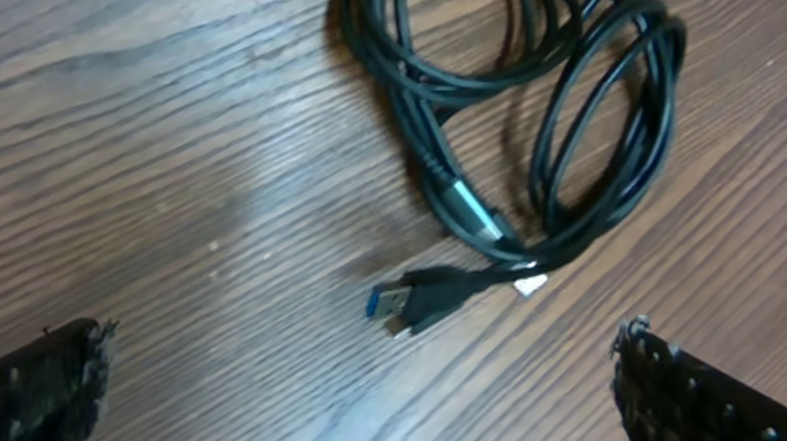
[request] Which is nearer the fingertip pads, the blue-tipped plug @ <399, 310> or the grey plug @ <472, 212>?
[reply] The blue-tipped plug
